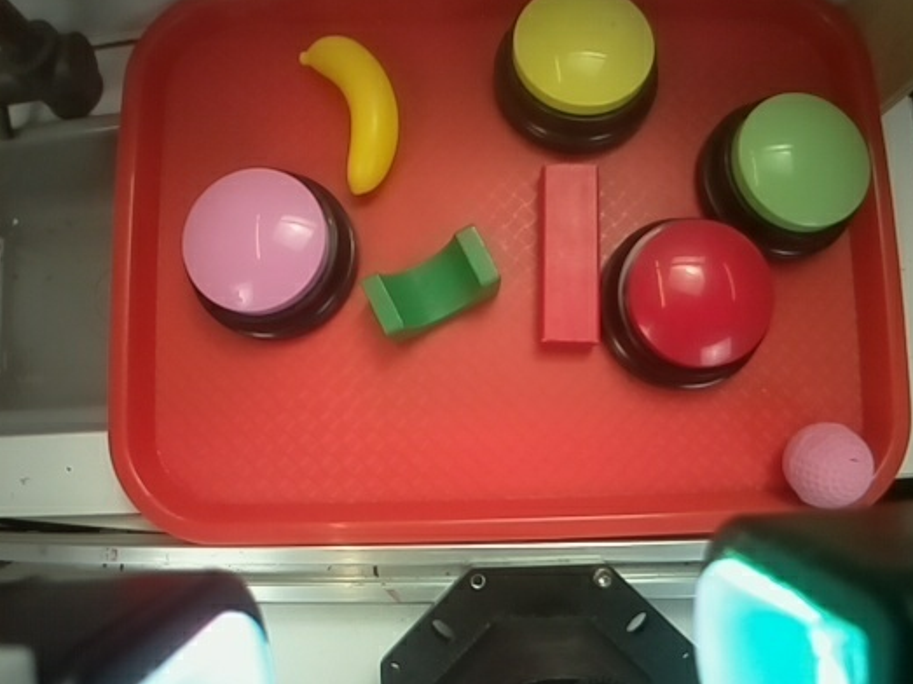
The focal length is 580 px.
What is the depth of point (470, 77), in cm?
30.7
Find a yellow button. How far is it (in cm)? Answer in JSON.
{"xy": [580, 61], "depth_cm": 27.4}
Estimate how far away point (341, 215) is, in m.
0.288
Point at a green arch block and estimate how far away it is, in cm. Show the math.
Pixel: (430, 287)
Opposite edges: (376, 315), (491, 256)
Span in pixels = sqrt((491 - 376)^2 + (315 - 256)^2) = 129 px
Physical span: about 6.2 cm
Distance = focal length * physical span / span in pixels = 580 * 6.2 / 129 = 27.9 cm
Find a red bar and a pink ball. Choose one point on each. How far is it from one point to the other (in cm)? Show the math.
Red bar: pixel (569, 253), depth: about 28.7 cm
Pink ball: pixel (828, 461), depth: about 27.5 cm
Difference across the image: about 16.2 cm
Depth difference = 28.7 - 27.5 = 1.2 cm
Total distance = sqrt(difference across the image^2 + depth difference^2) = sqrt(16.2^2 + 1.2^2) = 16.2 cm
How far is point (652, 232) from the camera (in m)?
0.274
